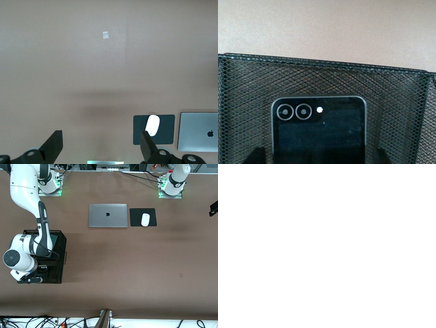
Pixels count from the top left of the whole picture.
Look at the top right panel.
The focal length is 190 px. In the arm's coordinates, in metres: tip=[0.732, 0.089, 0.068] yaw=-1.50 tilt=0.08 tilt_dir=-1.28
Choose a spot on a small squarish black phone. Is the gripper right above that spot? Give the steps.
Small squarish black phone: pixel (319, 148)
Spot straight below the gripper: (321, 153)
Error right in the image ≈ -0.002 m
Error up in the image ≈ 0.011 m
Image right, in the arm's axes = (cos(yaw), sin(yaw)) = (cos(-1.50), sin(-1.50)) = (0.071, -0.997)
Image up, in the arm's axes = (-sin(yaw), cos(yaw)) = (0.997, 0.071)
Move = error right × image right + error up × image up = -0.002 × (0.071, -0.997) + 0.011 × (0.997, 0.071) = (0.011, 0.003) m
New position = tip + move = (0.732, 0.089) + (0.011, 0.003) = (0.743, 0.092) m
Distance to move = √(0.011² + 0.003²) = 0.011 m
Lined up (within 0.02 m)? 0.011 < 0.02, so yes
